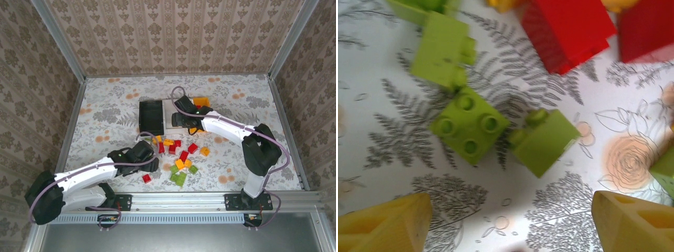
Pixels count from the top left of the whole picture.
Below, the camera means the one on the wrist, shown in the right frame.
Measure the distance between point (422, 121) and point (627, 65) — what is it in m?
0.143

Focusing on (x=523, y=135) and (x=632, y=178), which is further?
(x=632, y=178)

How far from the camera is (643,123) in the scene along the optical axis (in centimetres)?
14.3

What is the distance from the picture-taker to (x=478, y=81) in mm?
129

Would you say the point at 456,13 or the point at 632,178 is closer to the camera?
the point at 456,13

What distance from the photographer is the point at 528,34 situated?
13.0 cm

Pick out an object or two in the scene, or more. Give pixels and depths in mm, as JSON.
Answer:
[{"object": "red brick", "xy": [566, 28], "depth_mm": 103}]

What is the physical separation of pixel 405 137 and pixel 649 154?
0.165 m

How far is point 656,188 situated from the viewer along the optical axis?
0.476ft

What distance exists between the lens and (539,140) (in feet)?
0.332

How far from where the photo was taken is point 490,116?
10.7cm

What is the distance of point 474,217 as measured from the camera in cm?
13.0

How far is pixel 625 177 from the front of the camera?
142mm

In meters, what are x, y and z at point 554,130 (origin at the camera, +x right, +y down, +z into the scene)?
(0.023, 0.002, 0.102)

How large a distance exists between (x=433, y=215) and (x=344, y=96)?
0.290ft

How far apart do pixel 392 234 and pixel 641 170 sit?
15.3 centimetres

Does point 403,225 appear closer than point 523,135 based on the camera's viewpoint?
Yes

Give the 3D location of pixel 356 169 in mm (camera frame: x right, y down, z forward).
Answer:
(-90, 26, 120)
